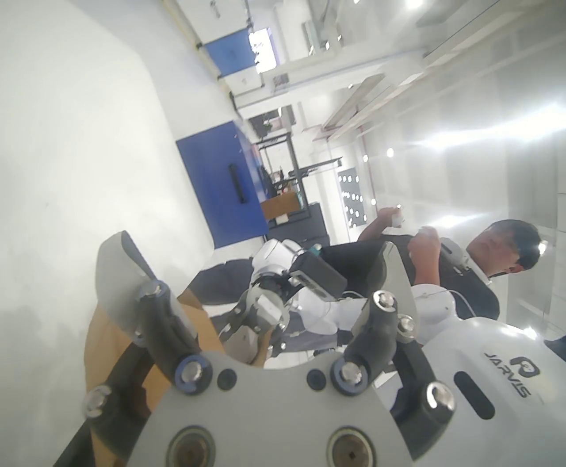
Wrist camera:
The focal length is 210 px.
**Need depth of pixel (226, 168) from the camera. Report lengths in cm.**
Approx. 71.5 centimetres

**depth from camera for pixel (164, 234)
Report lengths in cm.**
Approx. 45.9 centimetres

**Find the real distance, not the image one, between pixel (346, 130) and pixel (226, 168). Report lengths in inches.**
Approx. 302.5 inches

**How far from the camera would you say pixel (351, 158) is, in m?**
Approx. 7.557 metres

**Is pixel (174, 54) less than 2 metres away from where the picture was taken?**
No

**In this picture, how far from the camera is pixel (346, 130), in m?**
Approx. 7.154 metres

